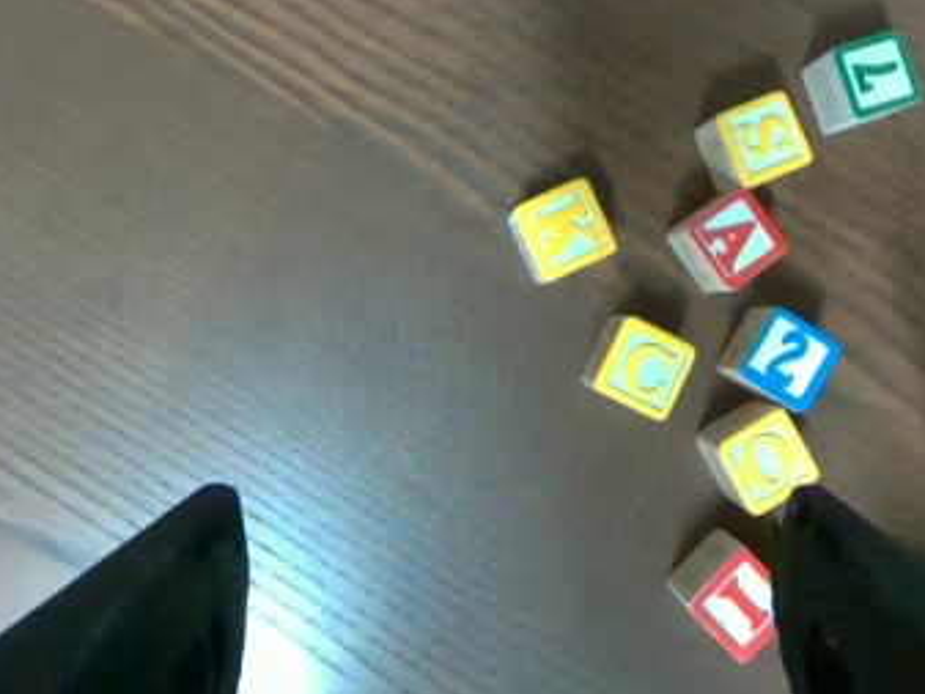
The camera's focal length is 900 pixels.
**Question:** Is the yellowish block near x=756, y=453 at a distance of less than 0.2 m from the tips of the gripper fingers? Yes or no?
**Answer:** No

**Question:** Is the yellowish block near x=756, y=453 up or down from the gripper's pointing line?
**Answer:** Down

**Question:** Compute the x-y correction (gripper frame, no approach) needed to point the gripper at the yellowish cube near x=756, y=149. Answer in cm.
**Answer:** 9.6 cm right; 5.1 cm down

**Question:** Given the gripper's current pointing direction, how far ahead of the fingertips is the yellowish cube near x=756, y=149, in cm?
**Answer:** ~24.5 cm

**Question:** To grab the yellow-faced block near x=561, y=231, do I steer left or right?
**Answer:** Right

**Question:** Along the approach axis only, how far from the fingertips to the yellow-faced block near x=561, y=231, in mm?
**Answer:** ~223 mm

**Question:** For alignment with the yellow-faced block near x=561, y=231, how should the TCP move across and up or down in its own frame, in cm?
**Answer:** 2.2 cm right; 7.5 cm down

